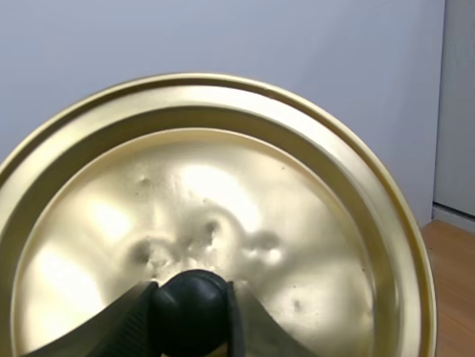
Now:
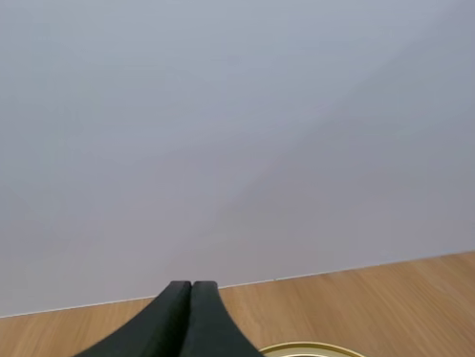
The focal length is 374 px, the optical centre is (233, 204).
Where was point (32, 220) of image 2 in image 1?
out of view
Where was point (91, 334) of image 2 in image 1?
out of view
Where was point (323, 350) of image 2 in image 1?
out of view
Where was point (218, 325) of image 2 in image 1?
on the gripper
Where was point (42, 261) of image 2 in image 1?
out of view
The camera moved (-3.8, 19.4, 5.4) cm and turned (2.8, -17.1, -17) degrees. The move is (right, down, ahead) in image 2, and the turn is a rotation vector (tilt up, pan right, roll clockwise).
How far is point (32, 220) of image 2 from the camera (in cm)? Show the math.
Match in image 1: out of view, so can't triangulate
Depth by eye ≈ 45.1 cm
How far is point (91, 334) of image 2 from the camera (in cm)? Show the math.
Match in image 1: out of view, so can't triangulate
Depth by eye ≈ 46.0 cm
